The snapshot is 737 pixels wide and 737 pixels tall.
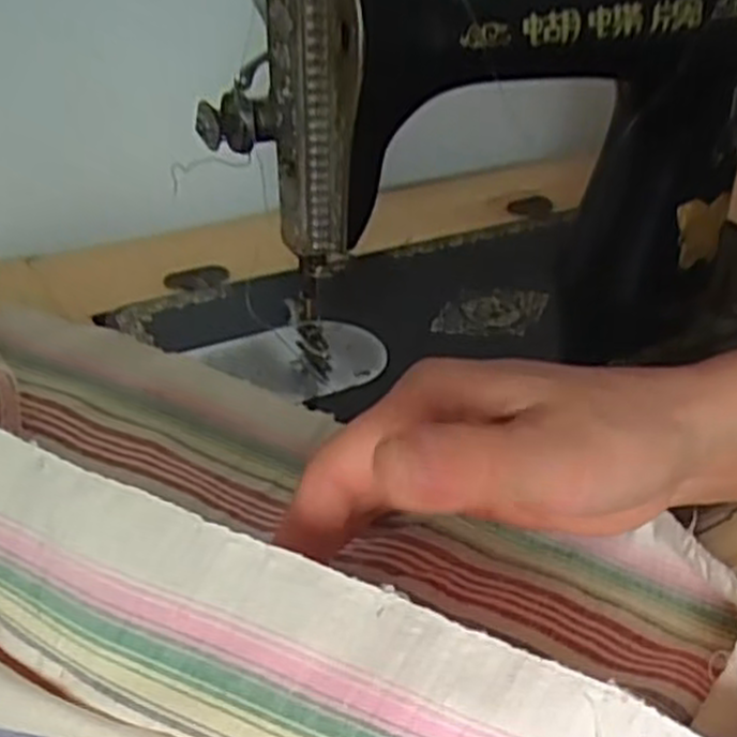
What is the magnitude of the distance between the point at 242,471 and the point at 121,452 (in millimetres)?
52

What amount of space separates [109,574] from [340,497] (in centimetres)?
6.8

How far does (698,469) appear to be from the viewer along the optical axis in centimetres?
26.0

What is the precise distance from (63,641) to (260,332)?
0.261m

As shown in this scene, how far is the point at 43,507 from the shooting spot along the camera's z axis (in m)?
0.234

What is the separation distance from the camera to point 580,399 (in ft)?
0.794

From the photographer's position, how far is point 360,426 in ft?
0.849

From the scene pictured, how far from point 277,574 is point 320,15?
23.5 cm

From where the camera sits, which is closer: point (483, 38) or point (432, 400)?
point (432, 400)

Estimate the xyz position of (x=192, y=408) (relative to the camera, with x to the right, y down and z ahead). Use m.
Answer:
(-0.079, 0.023, 0.420)

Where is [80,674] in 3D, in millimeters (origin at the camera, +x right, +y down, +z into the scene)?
(-75, 83, 230)

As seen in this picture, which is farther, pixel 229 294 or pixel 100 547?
pixel 229 294

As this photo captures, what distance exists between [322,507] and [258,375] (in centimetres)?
20.0

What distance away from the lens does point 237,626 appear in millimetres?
225

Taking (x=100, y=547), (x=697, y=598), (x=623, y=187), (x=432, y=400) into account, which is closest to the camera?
(x=100, y=547)

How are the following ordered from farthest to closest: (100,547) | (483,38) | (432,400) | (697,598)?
(483,38)
(697,598)
(432,400)
(100,547)

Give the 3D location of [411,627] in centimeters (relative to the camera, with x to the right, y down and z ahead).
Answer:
(1.2, 7.0, 22.0)

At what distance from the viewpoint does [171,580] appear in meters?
0.227

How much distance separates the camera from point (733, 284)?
1.769ft

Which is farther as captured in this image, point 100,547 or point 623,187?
point 623,187

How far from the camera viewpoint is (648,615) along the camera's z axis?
30.6 cm

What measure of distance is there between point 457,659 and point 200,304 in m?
0.331

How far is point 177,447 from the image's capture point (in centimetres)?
39.7
